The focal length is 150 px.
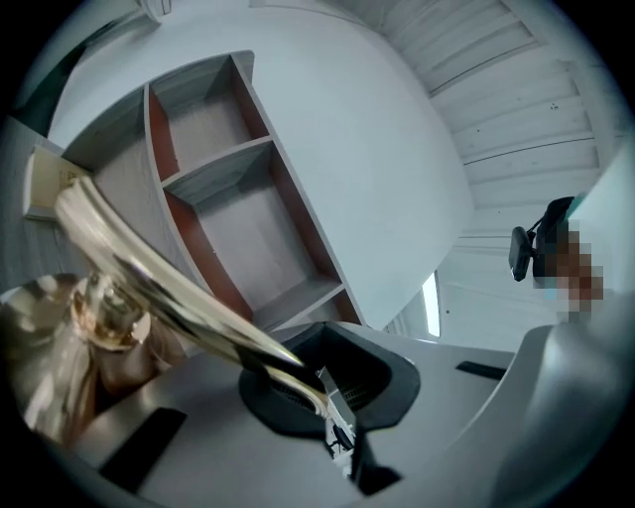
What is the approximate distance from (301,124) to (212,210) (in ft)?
1.216

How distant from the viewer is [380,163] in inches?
20.33

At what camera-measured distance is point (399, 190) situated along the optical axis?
0.563 metres

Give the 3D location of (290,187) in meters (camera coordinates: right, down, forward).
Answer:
(-0.058, -0.130, 0.282)

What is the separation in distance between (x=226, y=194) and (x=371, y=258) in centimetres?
48.4

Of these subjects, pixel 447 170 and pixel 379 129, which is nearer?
pixel 379 129

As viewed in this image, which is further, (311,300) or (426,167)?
(426,167)

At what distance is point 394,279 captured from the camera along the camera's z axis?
1.867 feet

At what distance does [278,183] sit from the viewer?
334 mm

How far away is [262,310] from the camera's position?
13.77 inches

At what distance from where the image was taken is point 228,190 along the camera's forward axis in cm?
32.5

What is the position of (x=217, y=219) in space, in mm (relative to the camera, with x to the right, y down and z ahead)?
(-248, -80, 321)

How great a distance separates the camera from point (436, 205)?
0.696m

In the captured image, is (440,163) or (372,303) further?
(440,163)

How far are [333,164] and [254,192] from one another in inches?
10.37

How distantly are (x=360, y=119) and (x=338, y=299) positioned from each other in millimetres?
676

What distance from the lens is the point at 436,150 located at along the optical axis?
0.723 metres

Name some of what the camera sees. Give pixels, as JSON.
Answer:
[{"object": "lamp", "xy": [168, 289]}]
